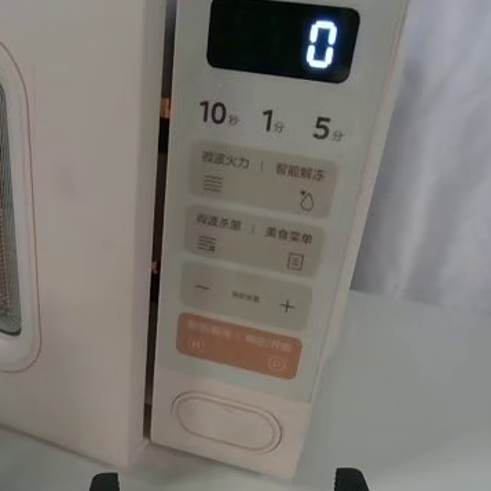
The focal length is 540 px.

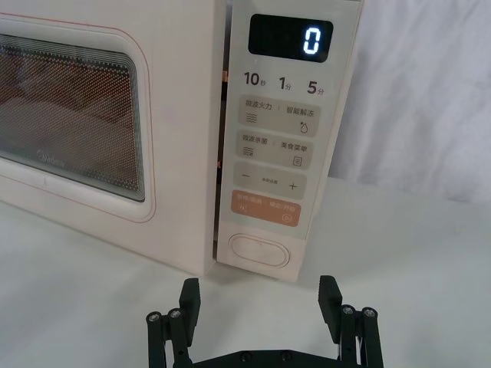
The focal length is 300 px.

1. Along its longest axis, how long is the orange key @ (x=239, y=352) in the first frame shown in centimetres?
I'd guess 5.8 cm.
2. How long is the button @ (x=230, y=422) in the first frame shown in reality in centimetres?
It measures roughly 5.8 cm.
